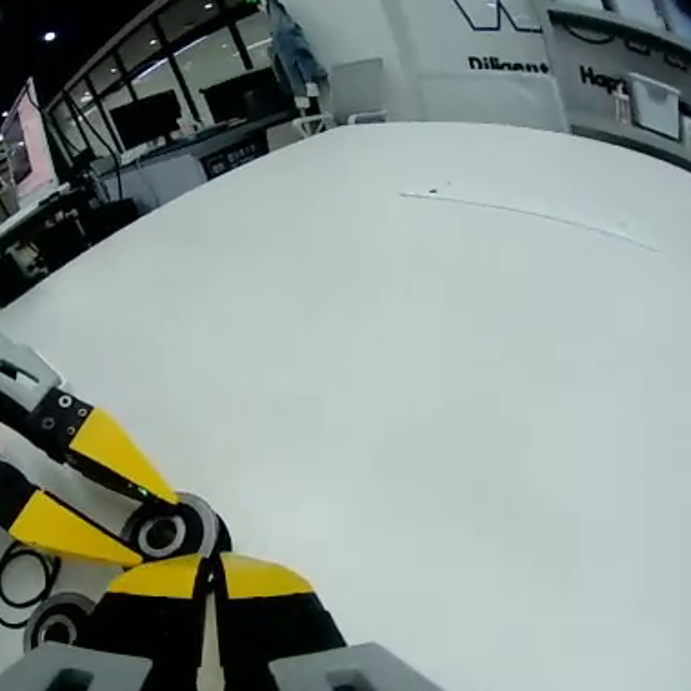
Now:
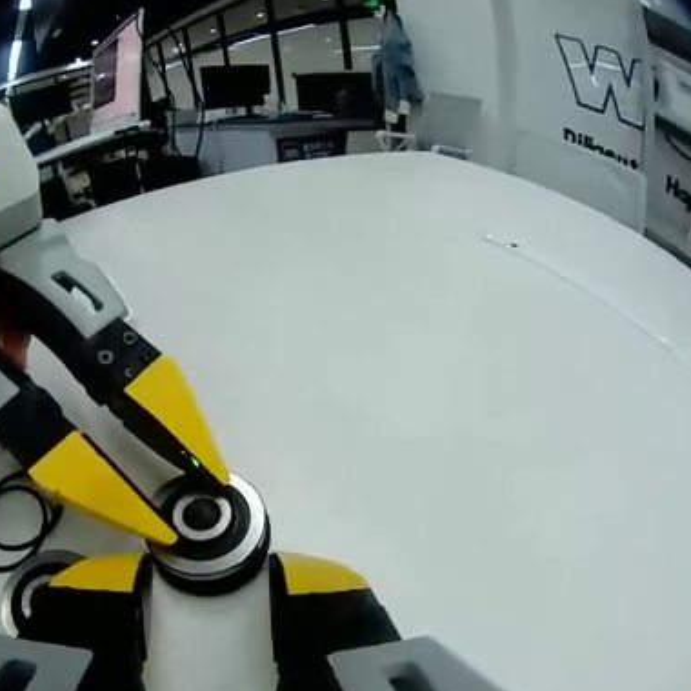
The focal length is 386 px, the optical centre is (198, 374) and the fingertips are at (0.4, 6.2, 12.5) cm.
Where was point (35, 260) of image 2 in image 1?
out of view
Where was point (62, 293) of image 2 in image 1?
[4, 378]
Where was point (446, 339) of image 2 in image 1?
[375, 307]
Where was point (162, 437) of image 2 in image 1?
[112, 477]
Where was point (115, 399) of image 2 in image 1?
[67, 455]
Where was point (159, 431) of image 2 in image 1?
[107, 474]
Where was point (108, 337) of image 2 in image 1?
[47, 405]
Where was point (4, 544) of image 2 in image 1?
[19, 603]
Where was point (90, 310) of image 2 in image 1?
[29, 386]
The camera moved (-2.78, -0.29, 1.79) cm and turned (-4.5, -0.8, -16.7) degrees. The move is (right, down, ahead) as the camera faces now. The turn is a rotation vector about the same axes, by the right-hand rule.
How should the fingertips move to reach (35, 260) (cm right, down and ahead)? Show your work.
In image 1: out of view, so can't triangulate
Depth ≈ 13.3 cm
Right of the camera ≈ -6.2 cm
Down from the camera ≈ -4.3 cm
From the fingertips = (right, down, depth) - fingertips = (-6.2, -4.3, 13.3) - (0.4, 6.2, 12.5) = (-6.6, -10.5, 0.8) cm
Is that point where the fingertips would close? no
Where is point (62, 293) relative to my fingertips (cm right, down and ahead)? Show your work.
In image 1: (4, 378)
Lens distortion: too large to triangulate
Depth ≈ 13.4 cm
Right of the camera ≈ -5.0 cm
Down from the camera ≈ -3.0 cm
From the fingertips = (right, down, depth) - fingertips = (-5.0, -3.0, 13.4) - (0.4, 6.2, 12.5) = (-5.4, -9.2, 0.9) cm
Is that point where the fingertips would close? no
